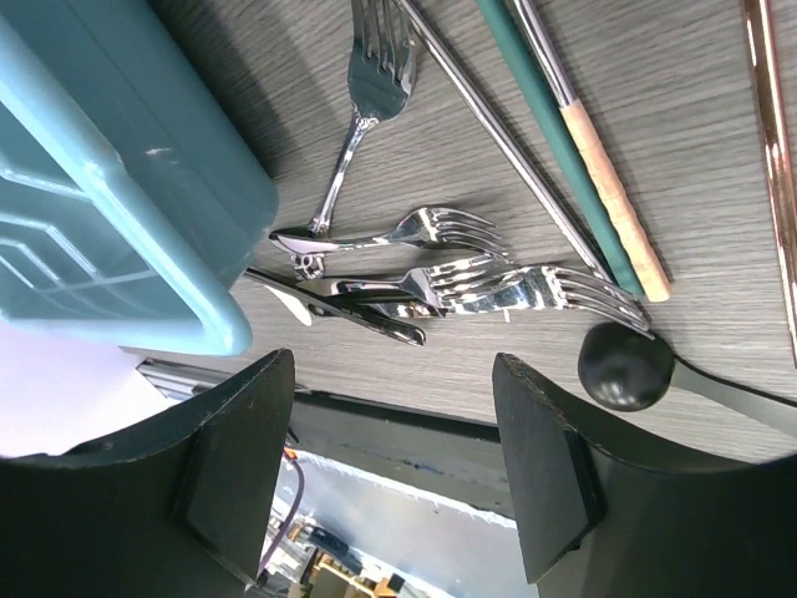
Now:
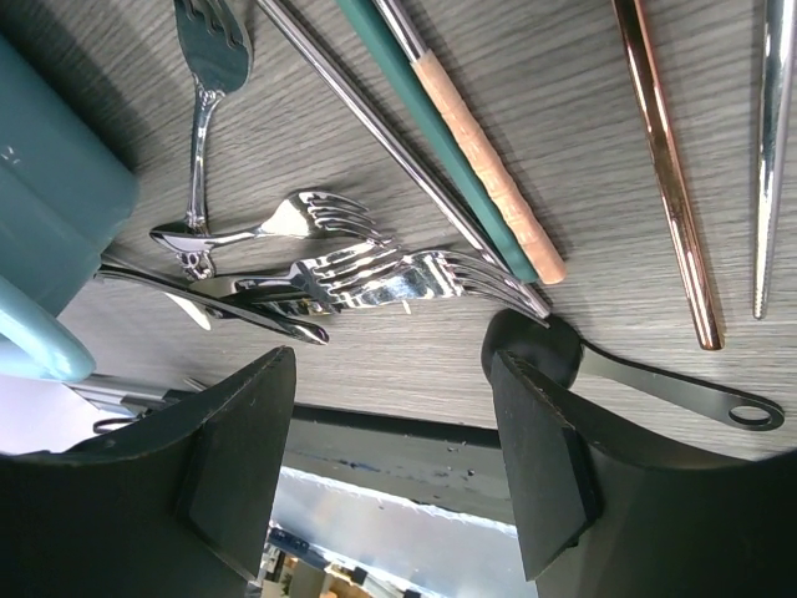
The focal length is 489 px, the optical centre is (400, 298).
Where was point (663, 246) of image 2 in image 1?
[768, 273]
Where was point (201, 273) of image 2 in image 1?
[311, 274]
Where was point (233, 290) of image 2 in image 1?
[335, 291]
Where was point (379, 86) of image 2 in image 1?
[523, 123]
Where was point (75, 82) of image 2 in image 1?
[239, 104]
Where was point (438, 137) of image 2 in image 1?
[572, 169]
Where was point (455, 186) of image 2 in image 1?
[576, 210]
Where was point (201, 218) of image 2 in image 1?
[326, 224]
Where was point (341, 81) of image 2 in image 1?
[491, 118]
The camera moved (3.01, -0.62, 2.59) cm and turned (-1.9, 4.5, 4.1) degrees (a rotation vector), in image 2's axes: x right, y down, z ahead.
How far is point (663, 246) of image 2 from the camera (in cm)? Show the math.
Match in image 1: (768, 273)
Lens distortion: small
Corrected for the turn = (768, 273) rotated by (1.9, -4.5, -4.1) degrees = (709, 235)
Shift in x = 709 − 663 = 46 px
Pixels from centre = 709 − 400 = 309 px
Depth = (focal length × move right − pixels from centre × move ahead) ÷ shift = (489 × 3.01 − 309 × 2.59) ÷ 46 = (1471.89 − 800.31) ÷ 46 = 671.58 ÷ 46 = 14.6 cm
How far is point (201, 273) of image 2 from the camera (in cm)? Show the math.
Match in image 1: (311, 274)
Lens distortion: small
Corrected for the turn = (311, 274) rotated by (1.9, -4.5, -4.1) degrees = (268, 265)
Shift in x = 268 − 201 = 67 px
Pixels from centre = 268 − 400 = -132 px
Depth = (focal length × move right − pixels from centre × move ahead) ÷ shift = (489 × 3.01 − (-132) × 2.59) ÷ 67 = (1471.89 − (-341.88)) ÷ 67 = 1813.77 ÷ 67 = 27.1 cm
